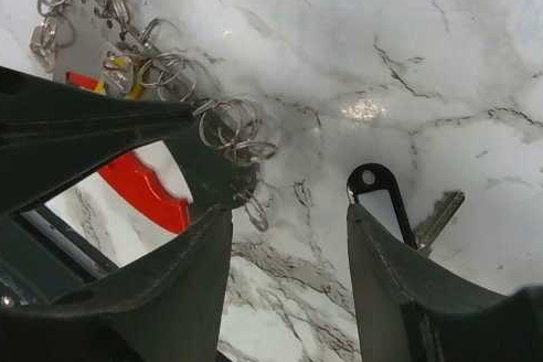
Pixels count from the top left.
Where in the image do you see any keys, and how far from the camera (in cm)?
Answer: x=115, y=55, 22 cm
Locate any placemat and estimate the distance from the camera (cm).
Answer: Not in the image.
